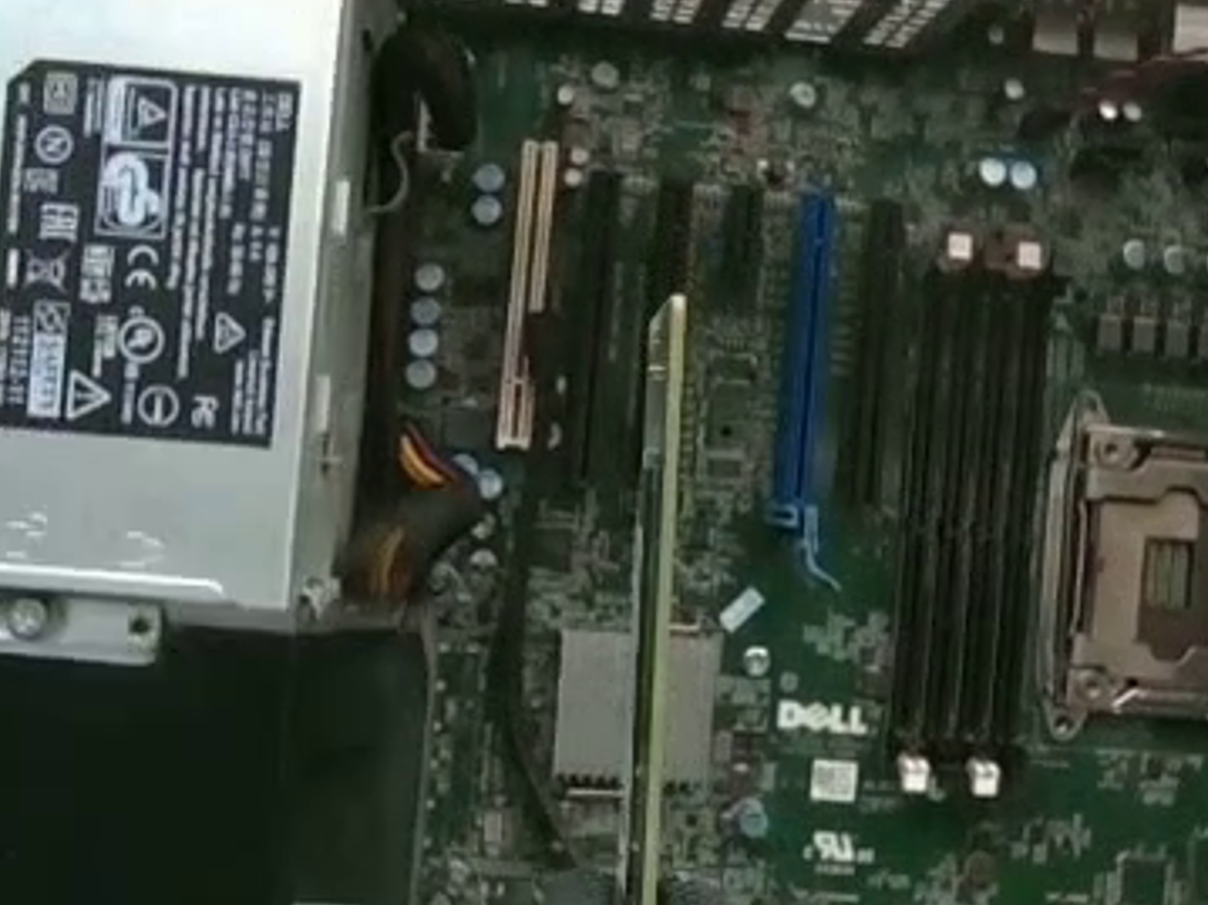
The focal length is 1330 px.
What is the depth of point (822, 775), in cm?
38.5
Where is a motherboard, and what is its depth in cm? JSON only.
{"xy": [1034, 630], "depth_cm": 38.9}
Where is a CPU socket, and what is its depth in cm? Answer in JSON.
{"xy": [1169, 546], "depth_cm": 39.2}
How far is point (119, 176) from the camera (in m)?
0.229
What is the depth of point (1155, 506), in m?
0.390
